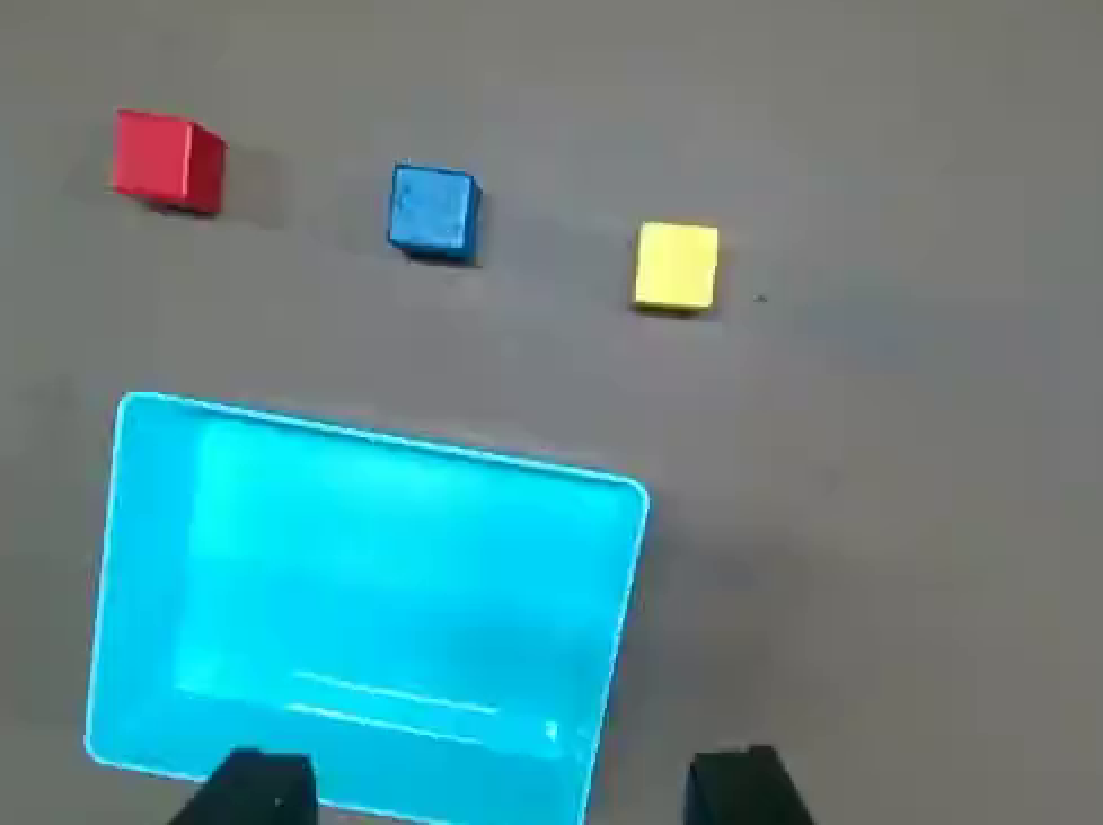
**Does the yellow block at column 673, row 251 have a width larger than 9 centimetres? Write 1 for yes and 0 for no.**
0

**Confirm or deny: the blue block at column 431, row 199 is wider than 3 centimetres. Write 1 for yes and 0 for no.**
1

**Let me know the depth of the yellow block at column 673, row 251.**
About 54.4 centimetres

